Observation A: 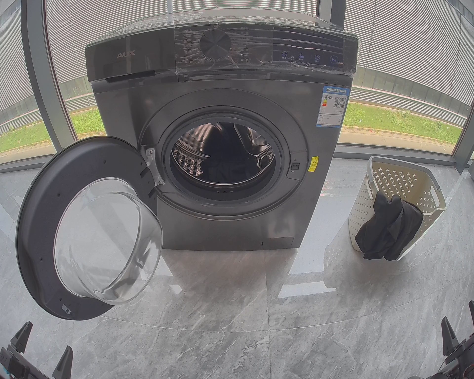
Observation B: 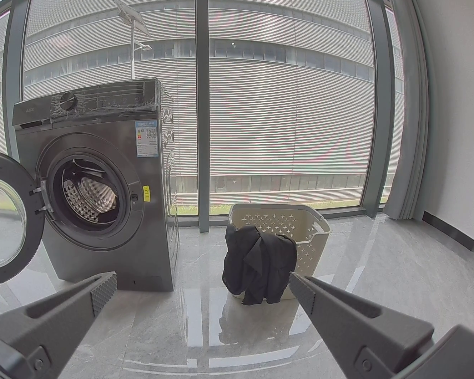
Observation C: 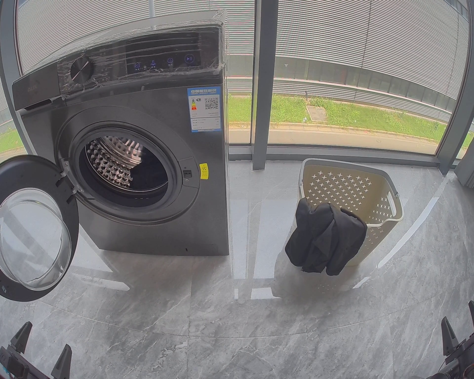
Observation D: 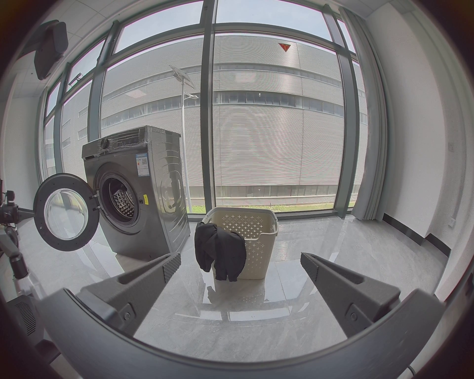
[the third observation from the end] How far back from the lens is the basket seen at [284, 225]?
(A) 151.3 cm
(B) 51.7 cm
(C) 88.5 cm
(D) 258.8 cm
(C)
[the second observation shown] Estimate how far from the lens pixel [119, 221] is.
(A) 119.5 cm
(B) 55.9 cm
(B)
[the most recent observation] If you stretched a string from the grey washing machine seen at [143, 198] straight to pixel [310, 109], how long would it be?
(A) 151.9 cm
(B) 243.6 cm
(A)
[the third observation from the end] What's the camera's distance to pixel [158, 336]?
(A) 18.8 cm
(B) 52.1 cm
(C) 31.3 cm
(B)
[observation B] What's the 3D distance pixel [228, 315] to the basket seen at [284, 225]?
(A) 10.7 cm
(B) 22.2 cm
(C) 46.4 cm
(C)
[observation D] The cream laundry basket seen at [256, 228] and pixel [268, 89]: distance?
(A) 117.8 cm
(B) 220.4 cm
(A)
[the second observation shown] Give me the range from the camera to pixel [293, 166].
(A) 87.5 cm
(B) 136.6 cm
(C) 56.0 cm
(B)
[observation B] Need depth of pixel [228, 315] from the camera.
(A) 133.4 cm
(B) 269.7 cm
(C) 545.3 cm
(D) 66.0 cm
(D)
